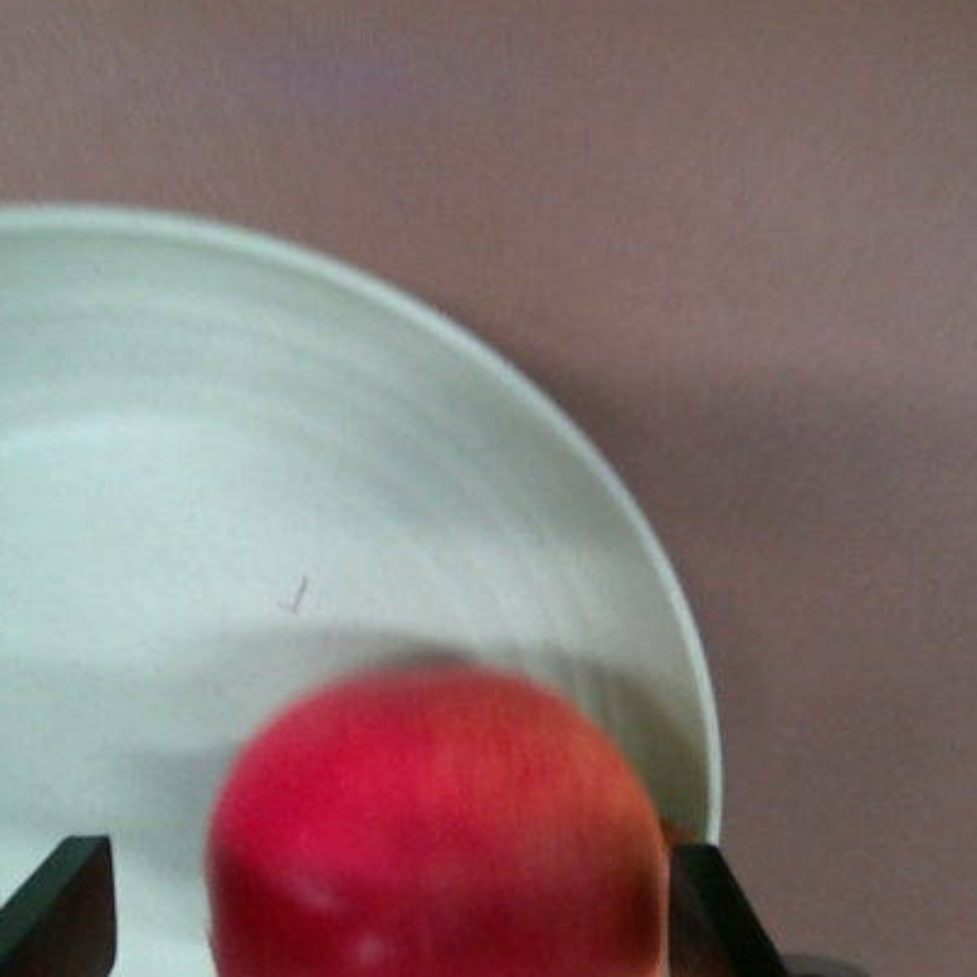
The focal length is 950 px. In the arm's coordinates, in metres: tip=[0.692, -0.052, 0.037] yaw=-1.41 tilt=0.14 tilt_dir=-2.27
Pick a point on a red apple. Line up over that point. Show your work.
Red apple: pixel (437, 883)
Spot straight below the gripper: (399, 863)
Error right in the picture ≈ 0.004 m
Error up in the picture ≈ 0.013 m (as if seen from straight overhead; perspective puts the point's pixel below the landing spot)
Picture right, in the arm's axes = (cos(yaw), sin(yaw)) = (cos(-1.41), sin(-1.41)) = (0.160, -0.987)
Picture up, in the arm's axes = (-sin(yaw), cos(yaw)) = (0.987, 0.160)
Move = error right × picture right + error up × picture up = 0.004 × (0.160, -0.987) + 0.013 × (0.987, 0.160) = (0.013, -0.002) m
Target = tip + move = (0.692, -0.052) + (0.013, -0.002) = (0.705, -0.054) m
Length of the move = √(0.013² + (-0.002)²) = 0.013 m
Lined up before moving (within 0.02 m)? 0.013 < 0.02, so yes
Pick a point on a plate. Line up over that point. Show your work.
Plate: pixel (42, 542)
Spot straight below the gripper: (399, 863)
Error right in the picture ≈ -0.065 m
Error up in the picture ≈ 0.052 m
Picture right, in the arm's axes = (cos(yaw), sin(yaw)) = (cos(-1.41), sin(-1.41)) = (0.160, -0.987)
Picture up, in the arm's axes = (-sin(yaw), cos(yaw)) = (0.987, 0.160)
Move = error right × picture right + error up × picture up = -0.065 × (0.160, -0.987) + 0.052 × (0.987, 0.160) = (0.041, 0.072) m
Target = tip + move = (0.692, -0.052) + (0.041, 0.072) = (0.733, 0.020) m
Length of the move = √(0.041² + 0.072²) = 0.083 m
Lined up before moving (within 0.02 m)? 0.083 ≥ 0.02, so no
